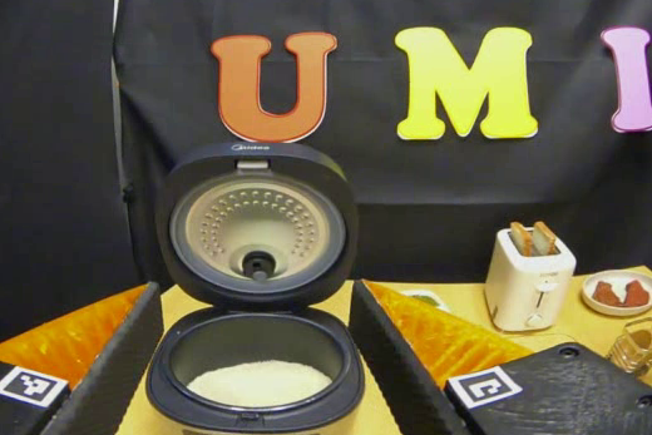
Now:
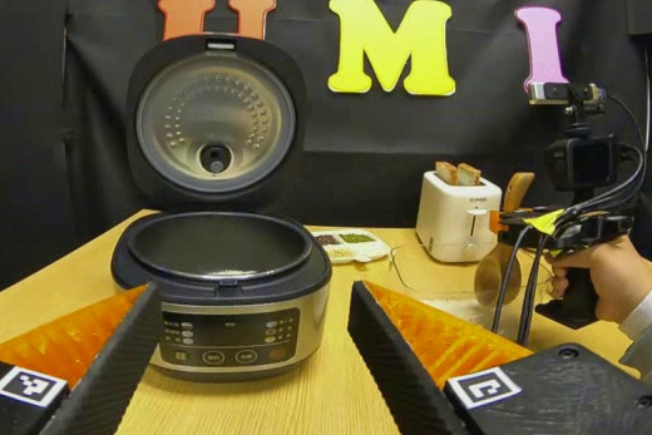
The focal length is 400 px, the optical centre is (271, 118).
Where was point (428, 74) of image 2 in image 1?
[507, 114]
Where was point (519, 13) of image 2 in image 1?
[605, 35]
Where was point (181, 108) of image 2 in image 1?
[218, 222]
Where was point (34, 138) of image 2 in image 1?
[93, 192]
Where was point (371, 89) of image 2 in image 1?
[445, 135]
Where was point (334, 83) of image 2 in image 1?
[404, 130]
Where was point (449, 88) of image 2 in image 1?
[531, 129]
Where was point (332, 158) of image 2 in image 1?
[403, 211]
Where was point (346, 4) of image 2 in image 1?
[414, 38]
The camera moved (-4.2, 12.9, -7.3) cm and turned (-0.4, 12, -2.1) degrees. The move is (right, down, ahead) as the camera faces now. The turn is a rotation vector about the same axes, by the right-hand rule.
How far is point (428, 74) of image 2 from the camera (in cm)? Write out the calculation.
Same point in image 1: (507, 114)
Lens distortion: too large to triangulate
Depth by eye: about 97.4 cm
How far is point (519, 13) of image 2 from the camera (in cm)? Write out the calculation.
Same point in image 1: (605, 35)
Lens distortion: too large to triangulate
Depth by eye: about 92.6 cm
